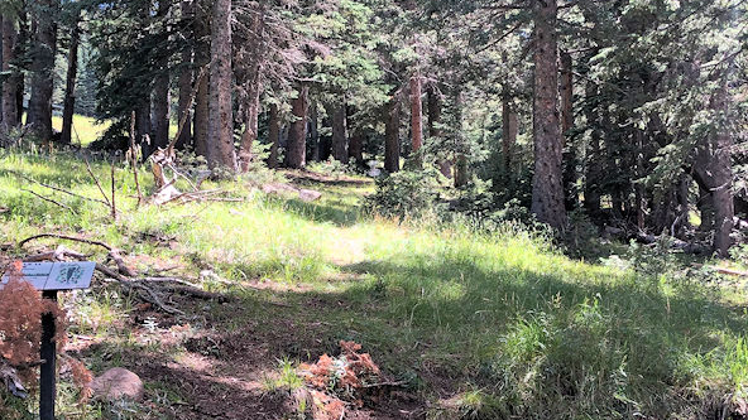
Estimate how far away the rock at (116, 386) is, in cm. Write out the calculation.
Edges: (89, 384), (143, 385)
Physical span: about 33.4 cm
Span in pixels = sqrt((143 - 89)^2 + (385 - 384)^2) = 54 px
Focal length: about 680 px
Distance from the camera = focal length * physical span / span in pixels = 680 * 33.4 / 54 = 420.6 cm
